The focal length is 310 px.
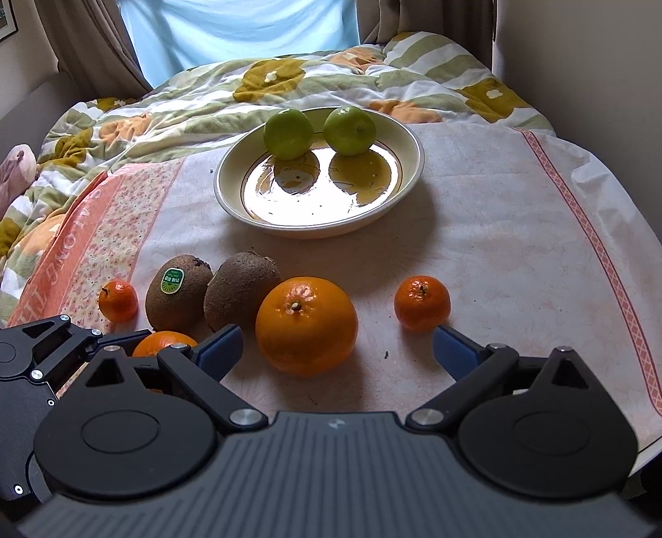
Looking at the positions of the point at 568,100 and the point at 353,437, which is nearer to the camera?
the point at 353,437

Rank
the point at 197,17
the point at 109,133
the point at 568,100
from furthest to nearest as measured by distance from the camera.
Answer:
the point at 197,17 → the point at 109,133 → the point at 568,100

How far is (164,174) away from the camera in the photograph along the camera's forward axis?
362 mm

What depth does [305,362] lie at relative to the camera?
0.542ft

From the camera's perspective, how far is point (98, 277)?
0.265m

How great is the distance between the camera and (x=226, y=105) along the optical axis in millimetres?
869

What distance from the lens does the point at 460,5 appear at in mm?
909

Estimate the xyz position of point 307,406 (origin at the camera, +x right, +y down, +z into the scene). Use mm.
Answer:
(-17, 96, 178)

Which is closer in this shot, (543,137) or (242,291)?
(242,291)

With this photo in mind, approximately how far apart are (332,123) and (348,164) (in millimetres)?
46

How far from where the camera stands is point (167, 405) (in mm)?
55

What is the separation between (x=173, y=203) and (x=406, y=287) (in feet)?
0.906

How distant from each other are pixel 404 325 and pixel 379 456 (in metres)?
0.163

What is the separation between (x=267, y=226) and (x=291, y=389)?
118 mm

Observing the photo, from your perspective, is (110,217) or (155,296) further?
(110,217)

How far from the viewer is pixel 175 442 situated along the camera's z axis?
4.4 cm

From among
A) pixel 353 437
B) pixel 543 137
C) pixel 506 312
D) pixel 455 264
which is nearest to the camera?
pixel 353 437

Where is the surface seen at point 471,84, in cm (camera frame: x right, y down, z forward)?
(43.1, -53.8, 79.3)

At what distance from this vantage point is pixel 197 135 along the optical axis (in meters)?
0.773

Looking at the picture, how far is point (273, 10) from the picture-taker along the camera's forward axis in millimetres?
1107

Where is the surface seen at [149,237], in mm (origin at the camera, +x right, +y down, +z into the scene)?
(-200, -19, 291)

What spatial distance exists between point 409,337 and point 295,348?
81 mm

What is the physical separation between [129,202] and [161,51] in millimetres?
1459
